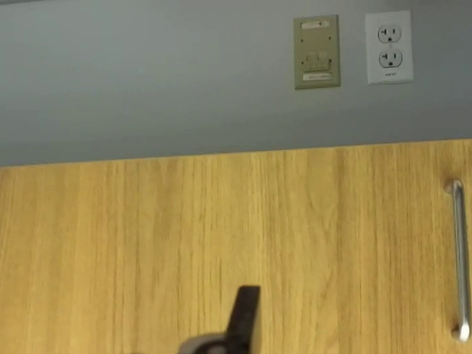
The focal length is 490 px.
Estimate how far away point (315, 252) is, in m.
0.496
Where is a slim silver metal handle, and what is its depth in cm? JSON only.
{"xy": [454, 188], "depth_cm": 46.2}
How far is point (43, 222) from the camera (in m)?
0.548
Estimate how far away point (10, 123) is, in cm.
82.5
